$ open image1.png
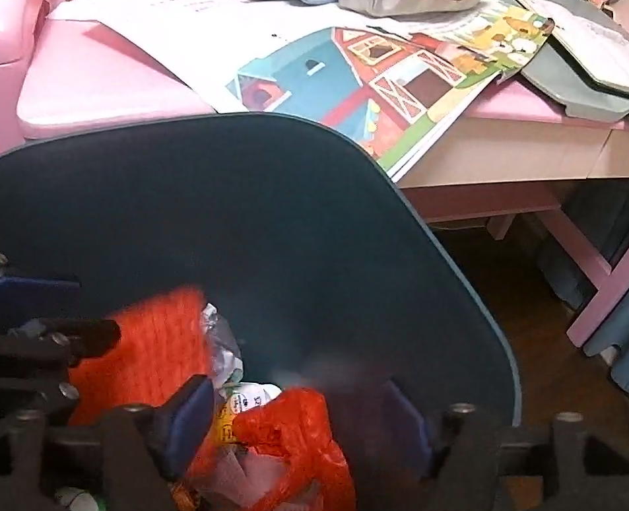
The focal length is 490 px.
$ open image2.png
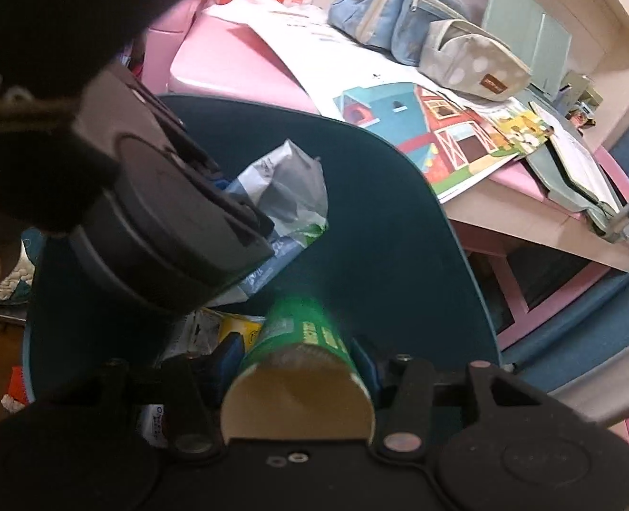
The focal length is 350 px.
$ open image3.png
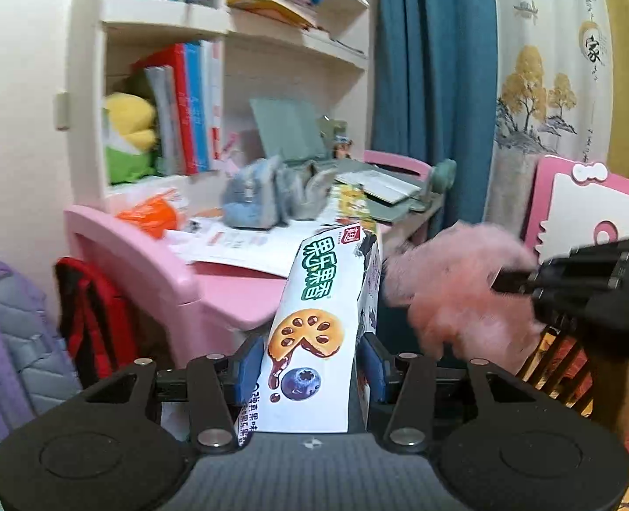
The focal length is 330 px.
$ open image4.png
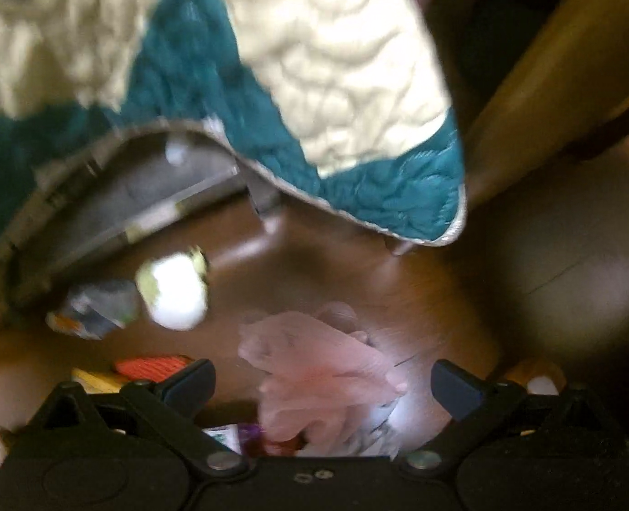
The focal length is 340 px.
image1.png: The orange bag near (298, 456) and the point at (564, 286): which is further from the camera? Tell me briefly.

That would be the point at (564, 286).

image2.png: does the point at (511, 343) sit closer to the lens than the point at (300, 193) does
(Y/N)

N

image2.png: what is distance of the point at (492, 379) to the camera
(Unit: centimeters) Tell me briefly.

It's about 7.9 centimeters away.

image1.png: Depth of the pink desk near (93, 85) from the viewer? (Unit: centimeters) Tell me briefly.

Depth: 27.0 centimeters.

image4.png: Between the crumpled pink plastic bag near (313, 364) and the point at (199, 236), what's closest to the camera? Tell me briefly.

The crumpled pink plastic bag near (313, 364) is nearer the lens.

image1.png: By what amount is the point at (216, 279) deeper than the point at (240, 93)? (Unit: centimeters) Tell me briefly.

Looks like 4.3 centimeters.

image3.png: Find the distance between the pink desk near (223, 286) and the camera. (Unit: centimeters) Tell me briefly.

I'd say 40.6 centimeters.

